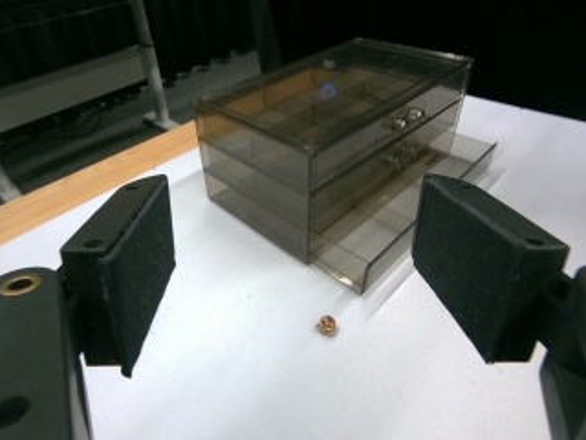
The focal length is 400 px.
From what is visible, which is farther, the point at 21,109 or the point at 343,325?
the point at 21,109

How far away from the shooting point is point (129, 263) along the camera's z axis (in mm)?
78

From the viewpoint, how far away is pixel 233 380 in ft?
0.805

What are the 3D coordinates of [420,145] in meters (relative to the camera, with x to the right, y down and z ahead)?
(0.120, -0.070, 0.384)

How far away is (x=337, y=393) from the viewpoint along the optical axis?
0.240m

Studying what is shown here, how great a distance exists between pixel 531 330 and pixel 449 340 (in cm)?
20.5

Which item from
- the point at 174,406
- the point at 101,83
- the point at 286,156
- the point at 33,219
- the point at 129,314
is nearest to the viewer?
the point at 129,314

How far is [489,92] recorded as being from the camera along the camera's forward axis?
866 millimetres

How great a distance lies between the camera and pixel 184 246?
339mm

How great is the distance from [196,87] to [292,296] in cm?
217.9

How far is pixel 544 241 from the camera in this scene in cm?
7.7

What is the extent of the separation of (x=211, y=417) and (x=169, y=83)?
2.307m

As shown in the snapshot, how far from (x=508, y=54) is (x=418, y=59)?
1.742 feet

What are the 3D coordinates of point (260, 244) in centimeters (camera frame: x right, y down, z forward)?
(-2.8, 2.1, 34.0)

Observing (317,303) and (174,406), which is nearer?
(174,406)

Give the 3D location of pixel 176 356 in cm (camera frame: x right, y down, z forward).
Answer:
(-7.7, 9.0, 25.8)

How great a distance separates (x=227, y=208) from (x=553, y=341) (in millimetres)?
315

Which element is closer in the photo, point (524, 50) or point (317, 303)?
point (317, 303)

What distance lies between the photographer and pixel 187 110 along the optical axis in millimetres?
1983

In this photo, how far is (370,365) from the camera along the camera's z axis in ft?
0.836

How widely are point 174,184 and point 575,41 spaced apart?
74.0 centimetres

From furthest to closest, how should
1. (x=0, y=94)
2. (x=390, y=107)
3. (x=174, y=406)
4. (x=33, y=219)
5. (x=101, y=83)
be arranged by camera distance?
(x=101, y=83)
(x=0, y=94)
(x=33, y=219)
(x=390, y=107)
(x=174, y=406)

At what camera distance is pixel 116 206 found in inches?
3.46
